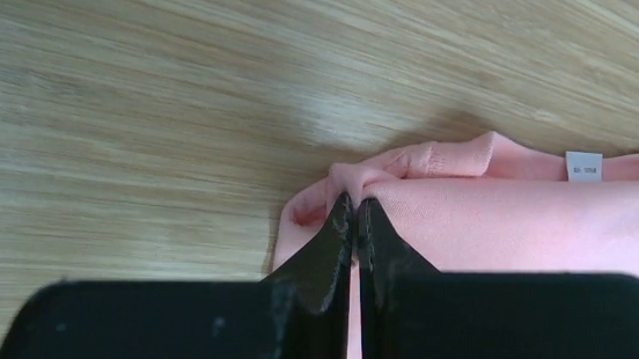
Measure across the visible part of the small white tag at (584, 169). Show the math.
Actual size ≈ 1.3 cm
Edge pixels: (584, 152), (584, 181)
Apparent size = 181 - 152 = 29 px
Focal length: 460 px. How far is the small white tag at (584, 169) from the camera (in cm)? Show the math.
Distance = focal length × actual size / apparent size = 460 × 1.3 / 29 = 20.6 cm
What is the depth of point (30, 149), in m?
0.12
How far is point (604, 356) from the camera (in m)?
0.03
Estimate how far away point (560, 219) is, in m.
0.19
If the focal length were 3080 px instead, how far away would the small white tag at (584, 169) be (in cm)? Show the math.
Distance = focal length × actual size / apparent size = 3080 × 1.3 / 29 = 138.1 cm
